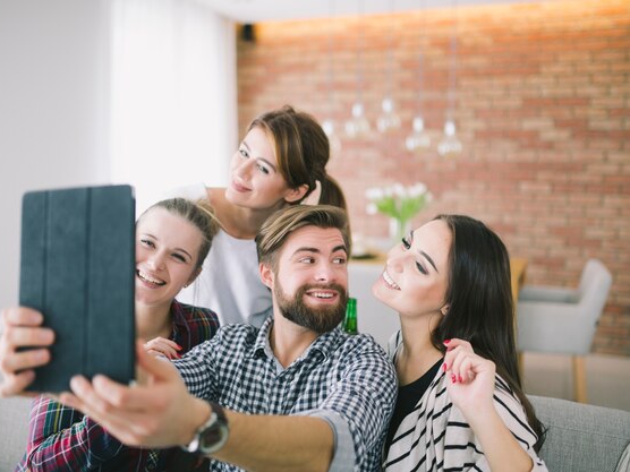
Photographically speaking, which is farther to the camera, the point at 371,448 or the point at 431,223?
the point at 431,223

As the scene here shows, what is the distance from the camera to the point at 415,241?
5.14 ft

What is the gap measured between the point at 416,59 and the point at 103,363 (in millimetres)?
5251

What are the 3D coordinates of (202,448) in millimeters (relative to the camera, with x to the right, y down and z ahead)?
(-150, 283, 800)

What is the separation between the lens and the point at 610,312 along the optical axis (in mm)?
5134

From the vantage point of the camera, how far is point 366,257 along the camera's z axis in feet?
14.1

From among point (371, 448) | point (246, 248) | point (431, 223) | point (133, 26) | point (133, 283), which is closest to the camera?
point (133, 283)

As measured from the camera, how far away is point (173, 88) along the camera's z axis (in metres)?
5.01

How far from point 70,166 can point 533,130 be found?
3.73 metres

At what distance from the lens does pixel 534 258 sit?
5.29 m

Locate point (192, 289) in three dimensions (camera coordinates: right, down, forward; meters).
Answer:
(-0.40, 0.18, 1.99)

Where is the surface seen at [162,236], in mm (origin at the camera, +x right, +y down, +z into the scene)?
(-409, 0, 1616)

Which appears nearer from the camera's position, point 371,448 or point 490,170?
point 371,448

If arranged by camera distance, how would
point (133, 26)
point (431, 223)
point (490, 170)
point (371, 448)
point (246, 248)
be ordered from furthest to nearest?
point (490, 170)
point (133, 26)
point (246, 248)
point (431, 223)
point (371, 448)

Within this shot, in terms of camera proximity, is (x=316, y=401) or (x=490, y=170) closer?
(x=316, y=401)

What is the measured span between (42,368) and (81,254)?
16 centimetres

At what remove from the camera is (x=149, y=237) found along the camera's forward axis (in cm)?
161

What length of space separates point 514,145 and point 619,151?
0.81 metres

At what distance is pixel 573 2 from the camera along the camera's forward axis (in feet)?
16.6

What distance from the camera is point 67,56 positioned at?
386 cm

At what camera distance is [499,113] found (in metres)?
5.31

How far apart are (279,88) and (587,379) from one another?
3.77 meters

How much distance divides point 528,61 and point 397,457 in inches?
183
